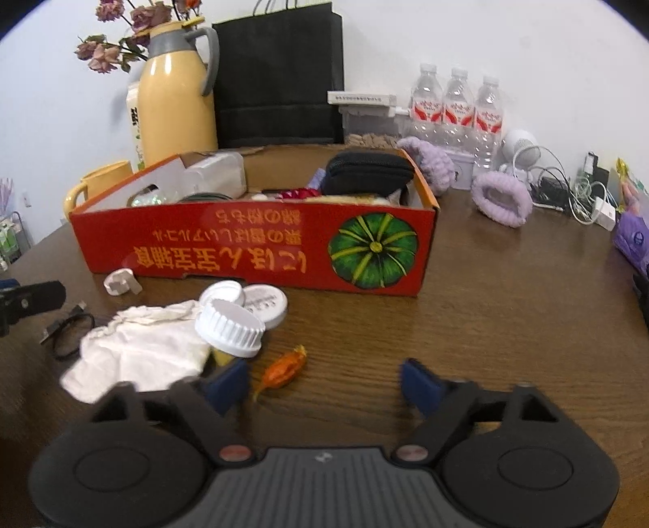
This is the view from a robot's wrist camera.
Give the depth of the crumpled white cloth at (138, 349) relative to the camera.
141 mm
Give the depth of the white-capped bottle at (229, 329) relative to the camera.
152 mm
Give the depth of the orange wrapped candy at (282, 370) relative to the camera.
153 mm
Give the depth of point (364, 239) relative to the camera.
192 mm
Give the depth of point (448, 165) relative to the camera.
383 mm
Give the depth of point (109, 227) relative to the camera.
209 mm
